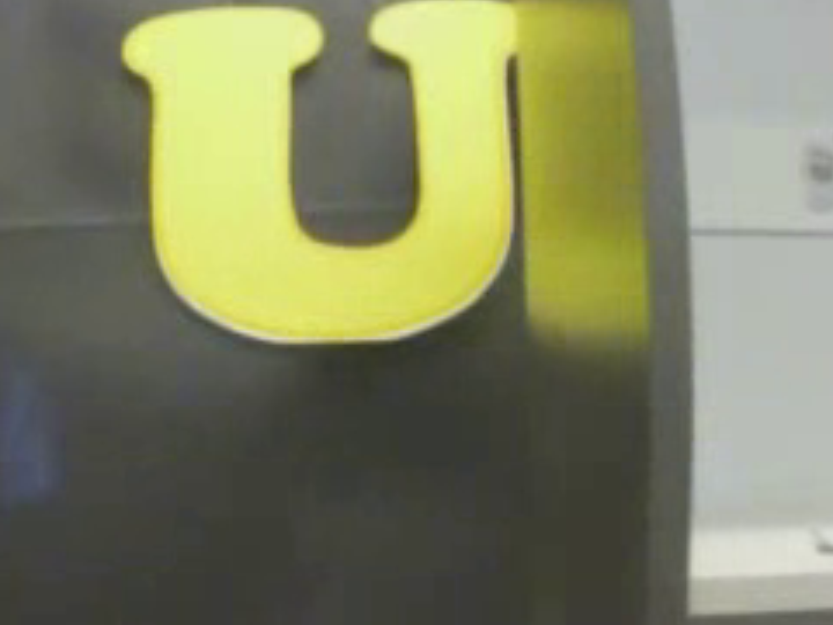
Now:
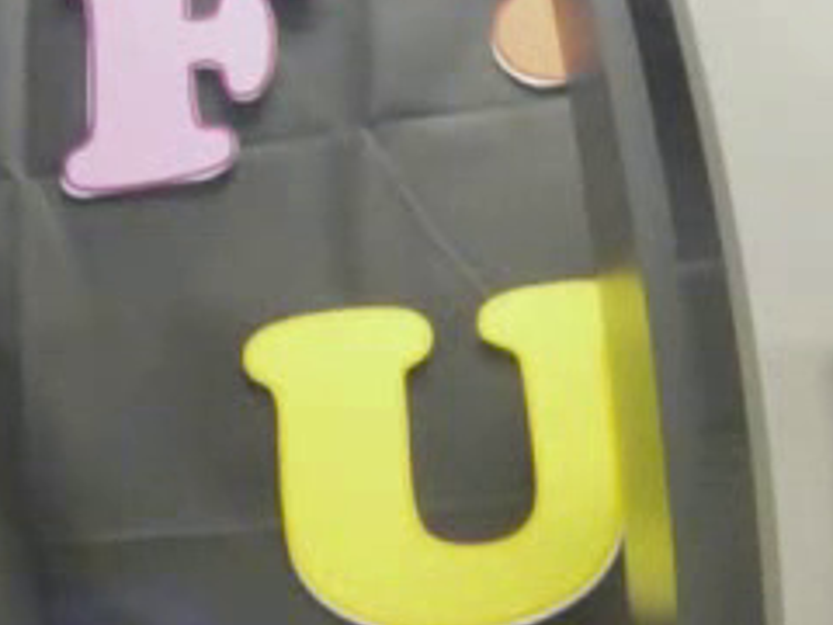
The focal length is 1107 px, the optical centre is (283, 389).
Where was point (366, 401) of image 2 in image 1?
[248, 96]
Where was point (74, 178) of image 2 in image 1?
out of view
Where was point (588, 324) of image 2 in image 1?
[489, 41]
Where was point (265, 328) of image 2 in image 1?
[147, 21]
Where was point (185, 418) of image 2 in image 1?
[54, 108]
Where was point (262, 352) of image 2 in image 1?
[142, 43]
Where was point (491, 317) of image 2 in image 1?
[384, 25]
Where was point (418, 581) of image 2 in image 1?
[290, 283]
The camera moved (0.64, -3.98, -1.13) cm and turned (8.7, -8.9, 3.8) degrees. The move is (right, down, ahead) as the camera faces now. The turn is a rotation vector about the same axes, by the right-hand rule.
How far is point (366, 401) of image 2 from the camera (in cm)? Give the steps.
Match in image 1: (248, 96)
Lens distortion: too large to triangulate
Estimated depth ≈ 25.4 cm
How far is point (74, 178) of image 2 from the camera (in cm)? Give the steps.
Match in image 1: out of view, so can't triangulate
Estimated depth ≈ 28.5 cm
